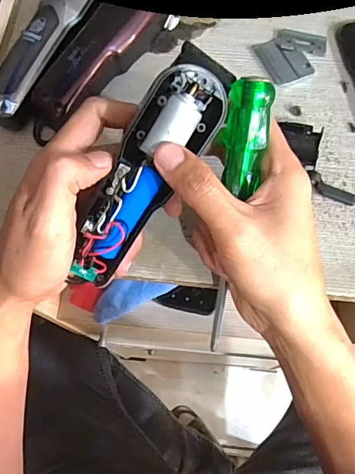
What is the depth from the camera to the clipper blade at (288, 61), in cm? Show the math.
Edges: (250, 47), (326, 46)
Real span across the line of sight: about 6.6 cm
Apparent span = sqrt((326 - 250)^2 + (47 - 46)^2) = 76 px
Focal length: about 430 px
Depth = focal length * real span / apparent span = 430 * 6.6 / 76 = 37.3 cm
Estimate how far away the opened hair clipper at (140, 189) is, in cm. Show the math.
Edges: (216, 61), (69, 281)
Real span across the line of sight: about 16.3 cm
Apparent span = sqrt((216 - 69)^2 + (281 - 61)^2) = 265 px
Depth = focal length * real span / apparent span = 430 * 16.3 / 265 = 26.4 cm
